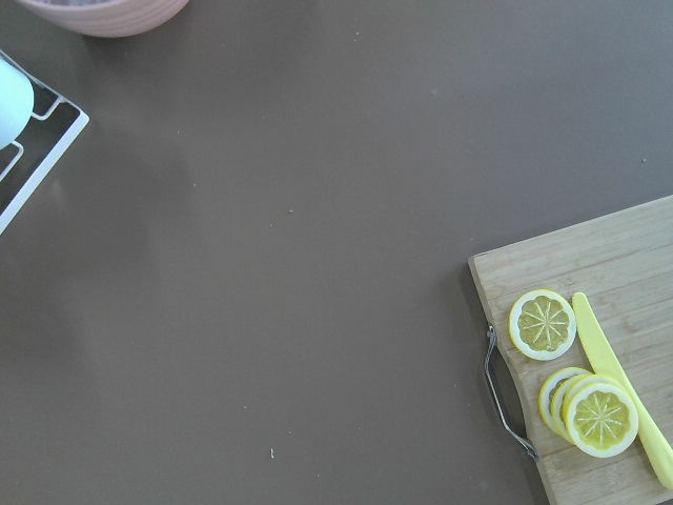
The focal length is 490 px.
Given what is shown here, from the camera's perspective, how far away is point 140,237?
0.435 meters

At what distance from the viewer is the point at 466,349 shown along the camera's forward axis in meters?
0.428

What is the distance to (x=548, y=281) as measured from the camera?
0.425 m

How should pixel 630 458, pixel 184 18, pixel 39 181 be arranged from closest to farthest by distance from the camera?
pixel 630 458, pixel 39 181, pixel 184 18

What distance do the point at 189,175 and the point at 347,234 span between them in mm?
153

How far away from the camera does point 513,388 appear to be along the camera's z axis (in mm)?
422

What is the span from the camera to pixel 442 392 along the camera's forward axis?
0.421 metres

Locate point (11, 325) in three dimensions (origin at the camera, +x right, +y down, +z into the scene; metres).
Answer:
(-0.280, 0.060, 0.419)

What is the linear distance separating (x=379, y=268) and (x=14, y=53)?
15.66 inches

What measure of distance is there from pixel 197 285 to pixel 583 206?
35.8 centimetres

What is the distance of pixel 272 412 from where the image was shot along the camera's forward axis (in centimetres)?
41.4

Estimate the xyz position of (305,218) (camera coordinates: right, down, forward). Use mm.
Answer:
(-28, -34, 442)

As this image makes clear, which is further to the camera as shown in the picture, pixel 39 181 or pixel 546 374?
pixel 39 181

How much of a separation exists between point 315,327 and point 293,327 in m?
0.019

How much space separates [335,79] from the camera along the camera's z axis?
1.522ft

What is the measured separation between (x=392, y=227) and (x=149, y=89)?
0.854 feet

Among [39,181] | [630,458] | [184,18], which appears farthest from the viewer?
[184,18]

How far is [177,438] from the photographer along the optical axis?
0.409 m

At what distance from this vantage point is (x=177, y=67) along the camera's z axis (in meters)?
0.461

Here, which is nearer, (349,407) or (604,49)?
(349,407)

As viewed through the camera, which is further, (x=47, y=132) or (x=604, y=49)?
(x=604, y=49)

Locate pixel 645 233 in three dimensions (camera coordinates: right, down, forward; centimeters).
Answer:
(27.5, -2.0, 43.6)

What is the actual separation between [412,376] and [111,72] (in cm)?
39.2
